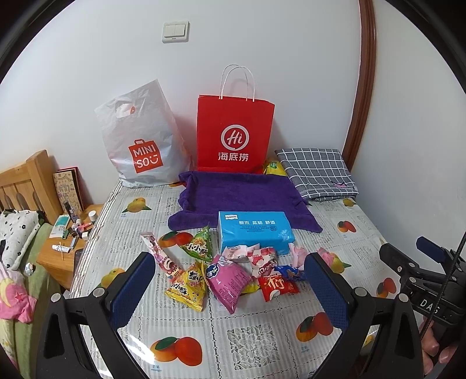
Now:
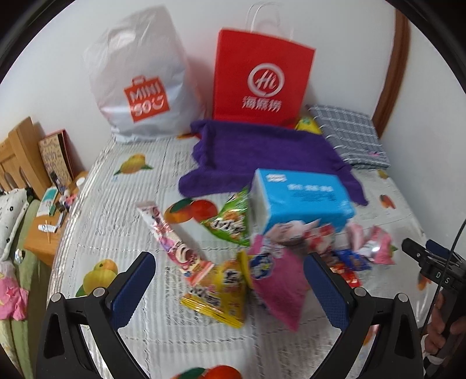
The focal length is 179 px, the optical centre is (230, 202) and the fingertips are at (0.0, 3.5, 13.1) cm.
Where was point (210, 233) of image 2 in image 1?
[186, 253]
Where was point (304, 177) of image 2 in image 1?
[254, 215]
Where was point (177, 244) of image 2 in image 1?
[164, 258]
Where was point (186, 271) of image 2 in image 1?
[169, 275]
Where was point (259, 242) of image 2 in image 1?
[217, 259]
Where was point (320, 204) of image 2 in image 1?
[263, 233]
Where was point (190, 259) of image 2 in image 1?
[172, 267]
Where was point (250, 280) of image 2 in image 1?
[205, 279]
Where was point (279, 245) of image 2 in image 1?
[229, 261]
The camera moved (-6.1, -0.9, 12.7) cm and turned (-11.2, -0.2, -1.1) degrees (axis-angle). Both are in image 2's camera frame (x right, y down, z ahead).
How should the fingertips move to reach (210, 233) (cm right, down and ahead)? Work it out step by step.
In image 1: (186, 253)
Lens distortion: too large to triangulate
Depth by eye: about 24.5 cm
Right of the camera = (x - centre x) * depth / focal length = (210 - 230) * 24.5 / 179 = -2.7 cm
Down from the camera = (y - centre y) * depth / focal length = (233 - 202) * 24.5 / 179 = 4.2 cm
Offset = (right, down, depth) - fingertips = (-2.7, 4.2, 24.5) - (0.0, 3.5, 13.1) = (-2.7, 0.7, 11.4) cm
Would the fingertips close on that exact spot? no
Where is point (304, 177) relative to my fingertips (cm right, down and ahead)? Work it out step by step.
In image 1: (254, 215)
Lens distortion: too large to triangulate
Depth by eye: about 25.7 cm
Right of the camera: about 11.4 cm
Down from the camera: about -3.8 cm
Offset = (right, down, depth) - fingertips = (11.4, -3.8, 25.7) - (0.0, 3.5, 13.1) = (11.4, -7.3, 12.6) cm
Would the fingertips close on that exact spot? no
